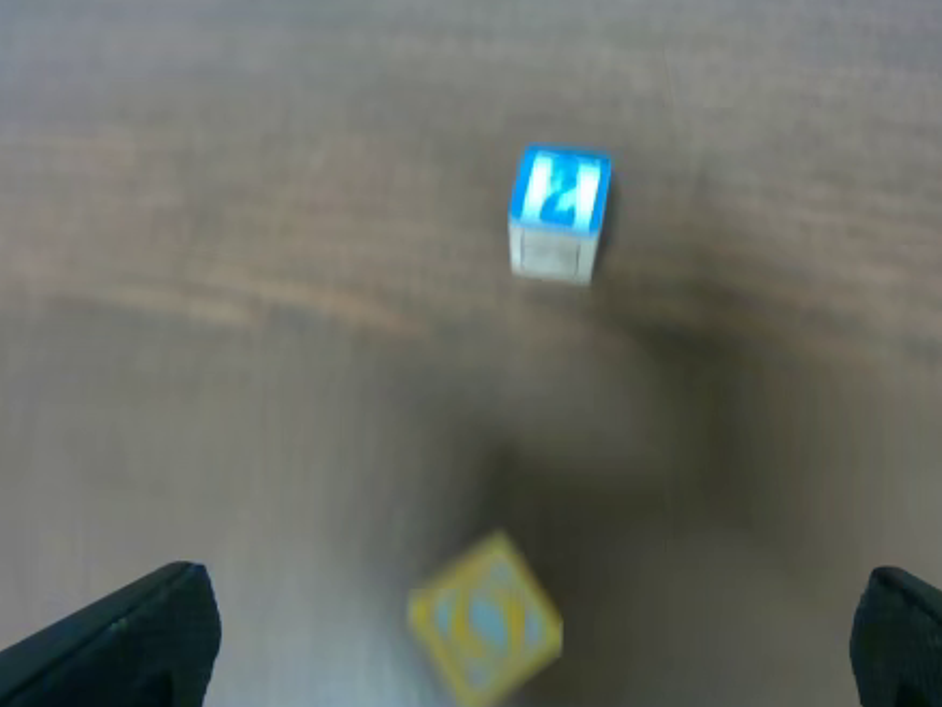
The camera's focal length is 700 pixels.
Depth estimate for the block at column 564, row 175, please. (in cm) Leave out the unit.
22.7
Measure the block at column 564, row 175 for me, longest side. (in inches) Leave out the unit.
1.7
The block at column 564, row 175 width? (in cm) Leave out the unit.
2.9
